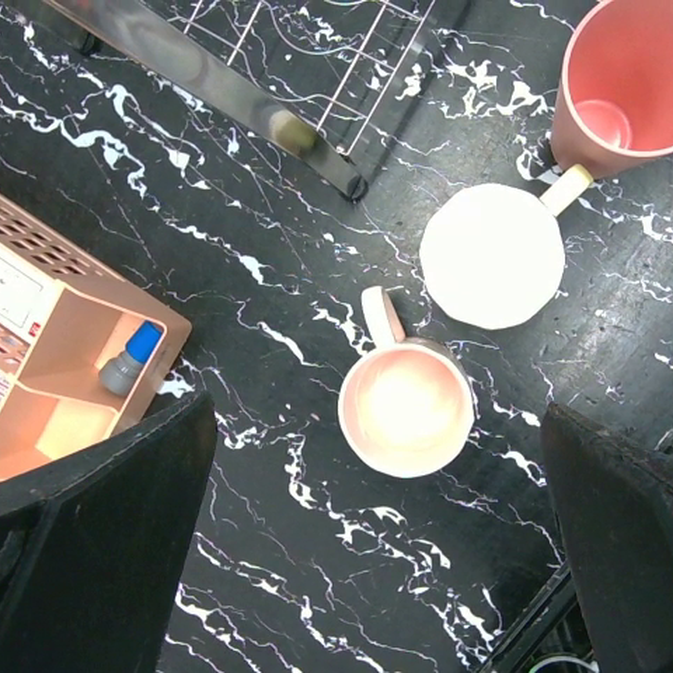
[request] Which half of the picture (left or right) would you mask so that the salmon-red cup located at [651, 66] disappears?
[A] right
[B] left
[reply] [A]
[request] Project the centers of the pink mug located at [405, 398] and the salmon-red cup located at [651, 66] onto the image's horizontal axis. Which end of the resulting interval, left or right, comes from the salmon-red cup located at [651, 66]?
[A] right
[B] left
[reply] [A]
[request] With y growing downward, would a filter keeping objects whose y is smaller than the y of the pink mug located at [405, 398] keep the salmon-red cup located at [651, 66]?
[A] no
[B] yes
[reply] [B]
